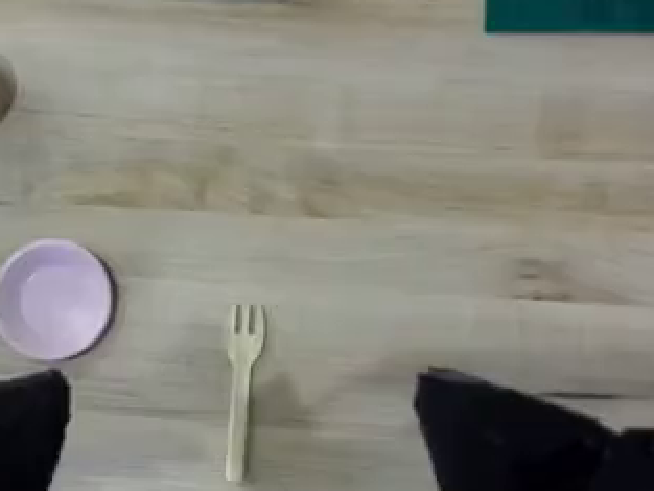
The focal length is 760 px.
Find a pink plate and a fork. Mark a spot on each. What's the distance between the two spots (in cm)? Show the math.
Pink plate: at (53, 295), depth: about 50.2 cm
Fork: at (243, 339), depth: about 49.2 cm
Gap across the image: about 12.8 cm
Depth gap = 50.2 - 49.2 = 1.0 cm
Distance = sqrt(gap across the image^2 + depth gap^2) = sqrt(12.8^2 + 1.0^2) = 12.8 cm
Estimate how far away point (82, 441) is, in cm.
49.5
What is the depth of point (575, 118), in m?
0.49
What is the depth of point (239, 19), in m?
0.52
